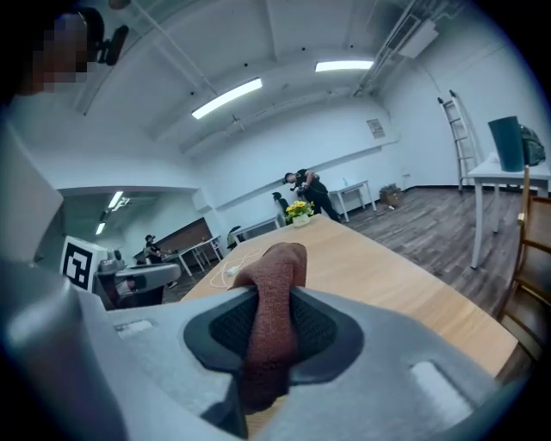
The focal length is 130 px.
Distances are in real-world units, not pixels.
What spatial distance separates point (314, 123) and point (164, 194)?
186.78 inches

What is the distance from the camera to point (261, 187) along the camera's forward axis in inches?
122.66

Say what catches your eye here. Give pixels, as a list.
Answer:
- cloth (274,276)

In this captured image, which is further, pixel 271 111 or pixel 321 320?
pixel 271 111

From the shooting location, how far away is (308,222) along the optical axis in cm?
94.9

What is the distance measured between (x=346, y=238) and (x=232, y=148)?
11.209 ft

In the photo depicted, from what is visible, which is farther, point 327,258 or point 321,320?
point 327,258

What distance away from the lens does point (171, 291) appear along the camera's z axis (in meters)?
2.441

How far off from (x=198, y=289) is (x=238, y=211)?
295.7cm

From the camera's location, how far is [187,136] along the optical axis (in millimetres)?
2367

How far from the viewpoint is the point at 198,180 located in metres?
3.037

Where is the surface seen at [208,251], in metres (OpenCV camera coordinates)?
(-2.043, 0.900, 3.566)

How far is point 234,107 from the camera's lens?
7.111ft

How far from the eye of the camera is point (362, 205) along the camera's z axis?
2.948m

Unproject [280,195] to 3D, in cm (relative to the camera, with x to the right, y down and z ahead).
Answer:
(6.0, -54.0, 259.1)

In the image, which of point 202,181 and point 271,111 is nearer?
point 271,111

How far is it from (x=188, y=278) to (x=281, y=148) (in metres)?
4.176

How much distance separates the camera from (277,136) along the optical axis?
281.6cm
